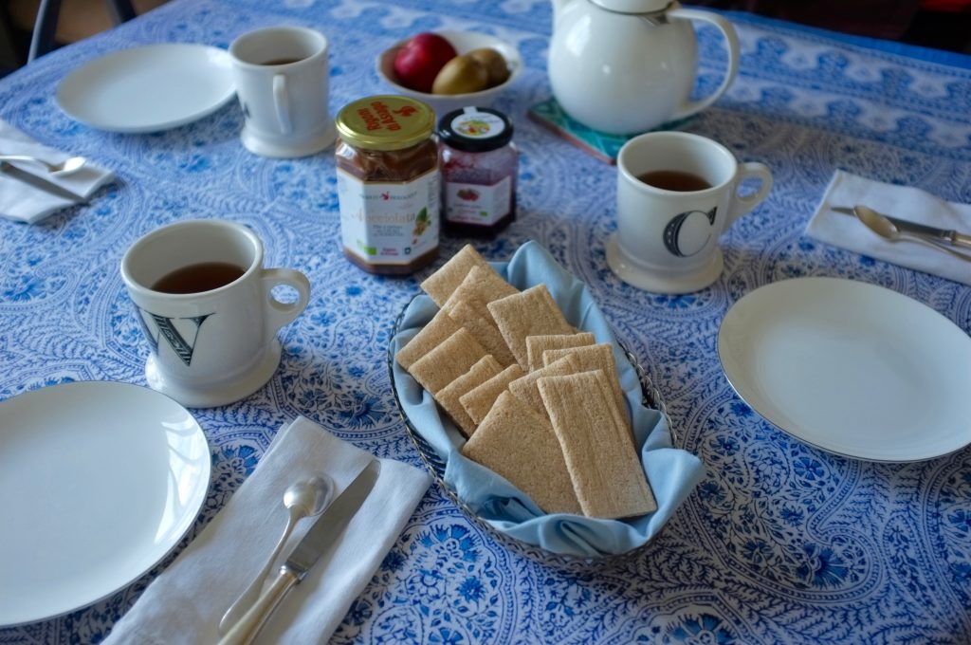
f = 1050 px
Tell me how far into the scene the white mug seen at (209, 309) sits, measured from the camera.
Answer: 64.9 cm
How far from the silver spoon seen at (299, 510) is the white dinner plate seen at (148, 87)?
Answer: 54.2 cm
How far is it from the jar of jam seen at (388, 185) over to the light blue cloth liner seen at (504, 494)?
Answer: 25.7 cm
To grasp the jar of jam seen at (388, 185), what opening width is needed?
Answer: 7.4 cm
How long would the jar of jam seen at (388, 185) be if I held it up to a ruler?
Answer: 12.7 cm
